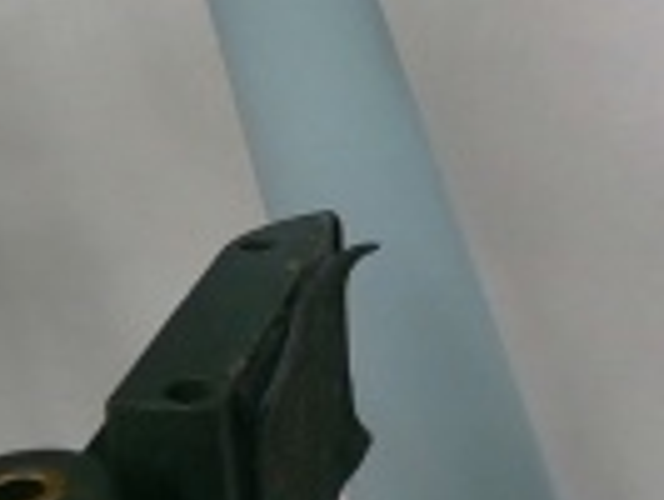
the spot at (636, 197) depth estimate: 24cm
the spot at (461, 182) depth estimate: 25cm
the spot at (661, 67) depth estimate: 26cm
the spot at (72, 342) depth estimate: 25cm
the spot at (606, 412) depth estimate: 21cm
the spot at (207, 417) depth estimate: 7cm
